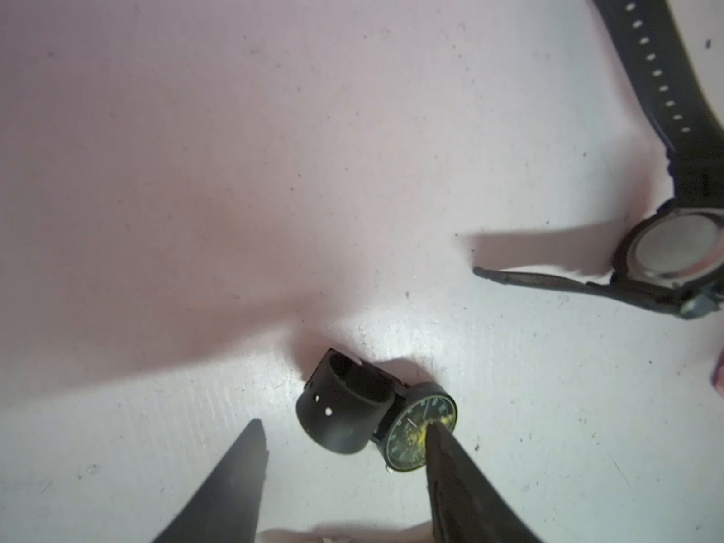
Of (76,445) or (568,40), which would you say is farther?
(568,40)

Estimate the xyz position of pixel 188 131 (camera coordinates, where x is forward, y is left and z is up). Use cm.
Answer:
(9.4, 5.6, 4.3)

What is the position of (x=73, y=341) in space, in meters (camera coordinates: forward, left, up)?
(0.097, 0.098, -0.022)

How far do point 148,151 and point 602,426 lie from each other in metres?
0.277

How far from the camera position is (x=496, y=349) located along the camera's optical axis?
0.158 metres

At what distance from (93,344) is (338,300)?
0.286ft

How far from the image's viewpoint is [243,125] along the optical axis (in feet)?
0.326

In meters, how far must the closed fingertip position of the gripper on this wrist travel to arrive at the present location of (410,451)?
0.057

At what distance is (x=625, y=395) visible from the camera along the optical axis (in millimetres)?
203

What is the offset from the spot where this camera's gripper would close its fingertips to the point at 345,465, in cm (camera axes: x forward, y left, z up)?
(4.9, 0.2, -3.7)

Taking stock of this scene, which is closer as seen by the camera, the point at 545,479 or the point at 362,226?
the point at 362,226

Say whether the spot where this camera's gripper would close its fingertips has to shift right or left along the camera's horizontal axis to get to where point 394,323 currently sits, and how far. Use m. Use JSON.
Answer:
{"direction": "right", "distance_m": 0.020}

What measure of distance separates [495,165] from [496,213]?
1.9 centimetres

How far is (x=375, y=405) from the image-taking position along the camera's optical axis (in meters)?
0.105

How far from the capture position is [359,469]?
148 mm

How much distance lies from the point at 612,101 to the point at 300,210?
153 mm

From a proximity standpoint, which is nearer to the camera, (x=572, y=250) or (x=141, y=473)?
(x=141, y=473)

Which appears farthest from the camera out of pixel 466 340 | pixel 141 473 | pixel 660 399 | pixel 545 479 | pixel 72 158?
pixel 660 399

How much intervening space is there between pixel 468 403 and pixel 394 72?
0.147m

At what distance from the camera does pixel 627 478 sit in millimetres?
227

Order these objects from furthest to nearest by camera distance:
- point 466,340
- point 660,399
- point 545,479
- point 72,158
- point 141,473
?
point 660,399, point 545,479, point 466,340, point 141,473, point 72,158

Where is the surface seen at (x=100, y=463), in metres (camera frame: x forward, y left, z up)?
(0.108, 0.098, -0.067)

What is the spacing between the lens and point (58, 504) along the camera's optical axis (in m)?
0.106

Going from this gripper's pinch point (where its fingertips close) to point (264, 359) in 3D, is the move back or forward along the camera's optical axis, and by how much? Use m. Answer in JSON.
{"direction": "forward", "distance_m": 0.024}

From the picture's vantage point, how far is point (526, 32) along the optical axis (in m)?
0.125

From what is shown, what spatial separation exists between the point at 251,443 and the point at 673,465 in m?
0.323

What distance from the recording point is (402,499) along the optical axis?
0.162m
